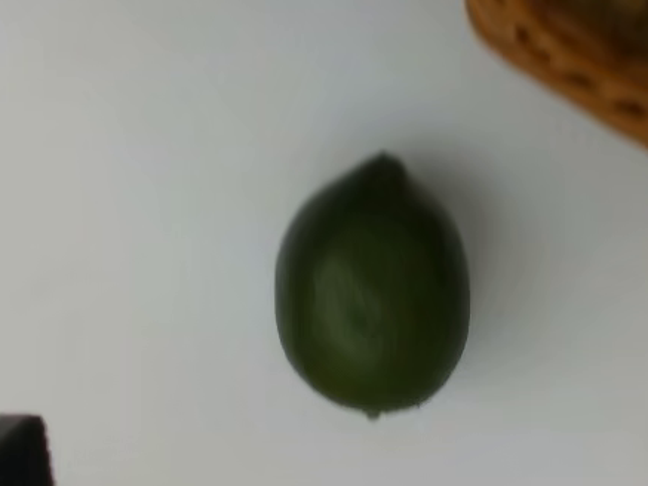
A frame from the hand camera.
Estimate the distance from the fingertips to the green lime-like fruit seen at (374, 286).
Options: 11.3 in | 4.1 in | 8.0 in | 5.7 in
4.1 in
